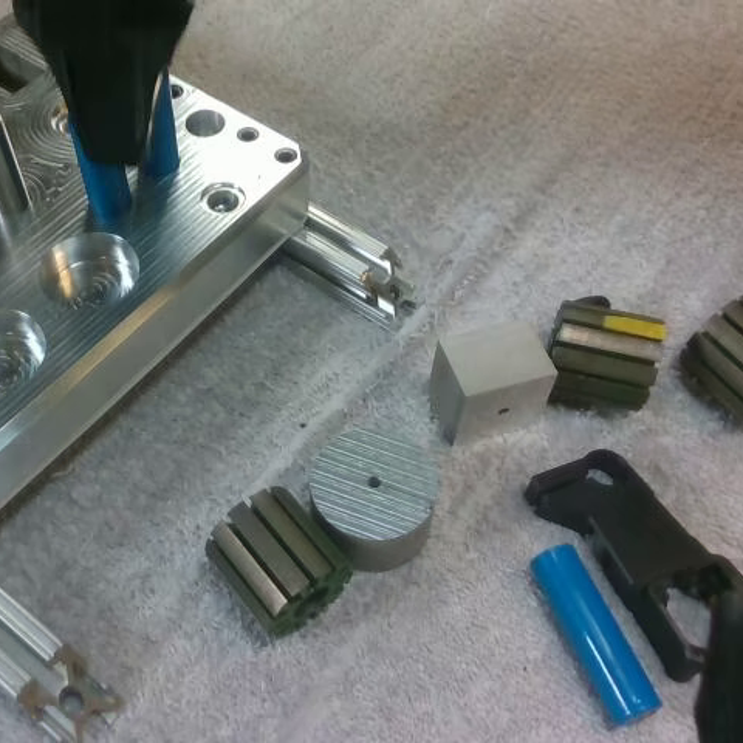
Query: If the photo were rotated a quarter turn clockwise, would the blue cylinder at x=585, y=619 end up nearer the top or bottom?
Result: Bottom.
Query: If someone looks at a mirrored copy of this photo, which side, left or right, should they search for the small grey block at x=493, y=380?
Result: Left.
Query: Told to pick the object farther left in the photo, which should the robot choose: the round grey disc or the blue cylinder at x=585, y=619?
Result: The round grey disc.
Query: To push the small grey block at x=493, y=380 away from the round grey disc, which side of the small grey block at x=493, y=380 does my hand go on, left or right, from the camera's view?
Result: Left.
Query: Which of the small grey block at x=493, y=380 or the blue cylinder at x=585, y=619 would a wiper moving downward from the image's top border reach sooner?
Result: The small grey block.
